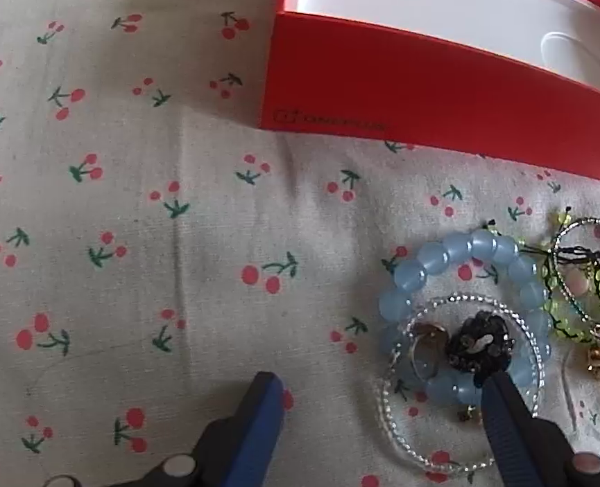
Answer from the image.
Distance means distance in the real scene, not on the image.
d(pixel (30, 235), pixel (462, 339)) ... 6in
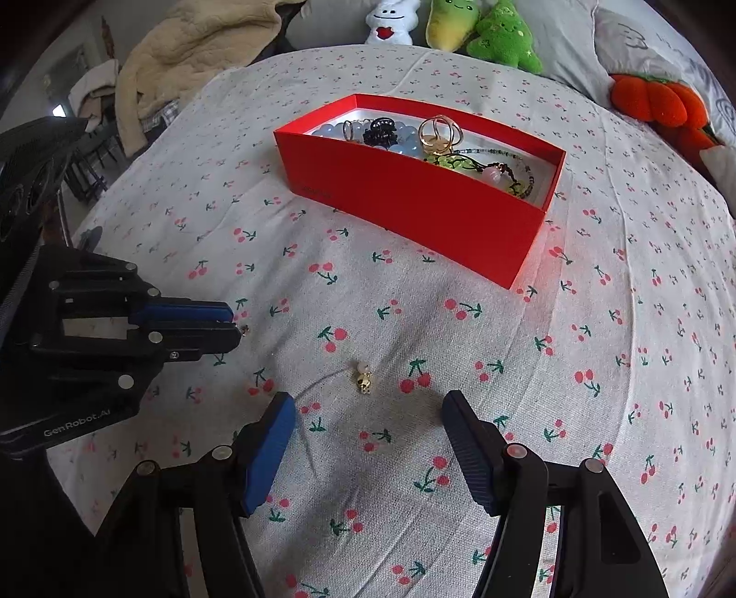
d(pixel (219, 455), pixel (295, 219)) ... 6in
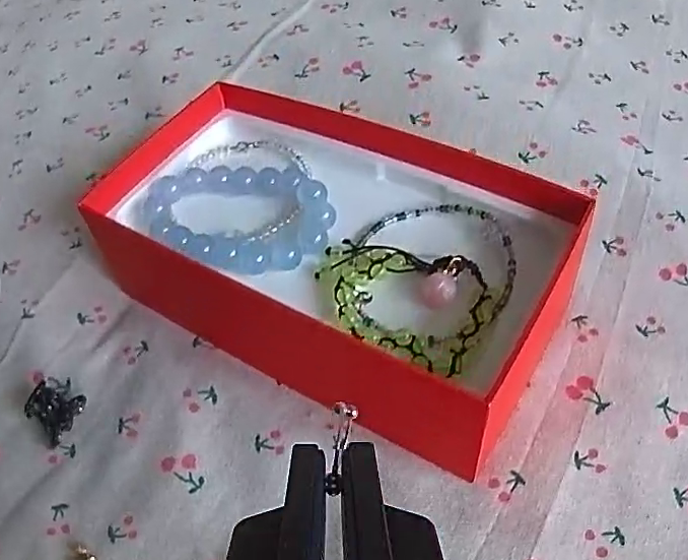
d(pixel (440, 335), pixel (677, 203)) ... 6in
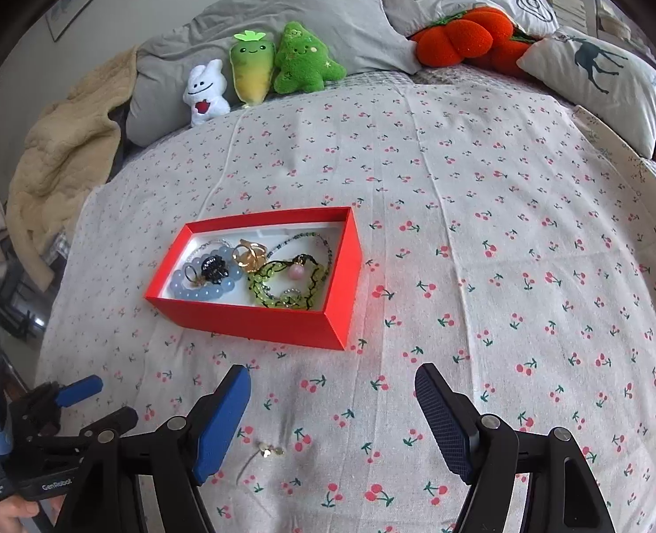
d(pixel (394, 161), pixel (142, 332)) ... 14in
